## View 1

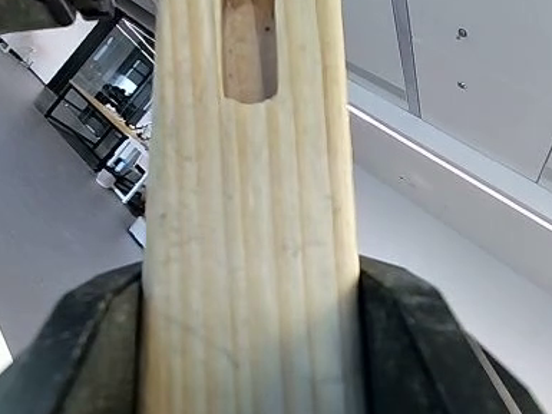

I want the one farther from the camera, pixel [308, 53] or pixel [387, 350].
Pixel [308, 53], by depth.
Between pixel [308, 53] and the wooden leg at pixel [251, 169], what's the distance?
1.1 in or so.
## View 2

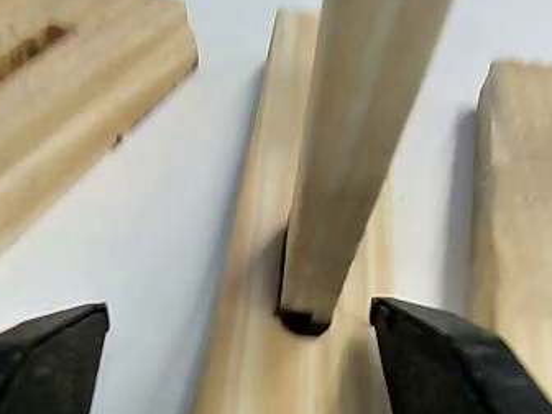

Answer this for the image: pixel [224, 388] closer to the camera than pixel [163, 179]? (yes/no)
yes
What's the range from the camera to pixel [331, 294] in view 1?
3.2 in, roughly.
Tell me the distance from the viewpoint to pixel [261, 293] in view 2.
4.1 in from the camera.
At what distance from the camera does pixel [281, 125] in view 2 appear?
It's 5.5 in away.
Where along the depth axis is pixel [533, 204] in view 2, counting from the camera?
About 4.7 in from the camera.
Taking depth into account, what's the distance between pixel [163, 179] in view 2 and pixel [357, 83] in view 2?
Just about 3.8 in.
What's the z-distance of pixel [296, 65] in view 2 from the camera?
6.3 in from the camera.
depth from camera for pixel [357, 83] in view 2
2.5 in or so.
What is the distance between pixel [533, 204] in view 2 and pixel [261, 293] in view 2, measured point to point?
It comes to 2.7 in.
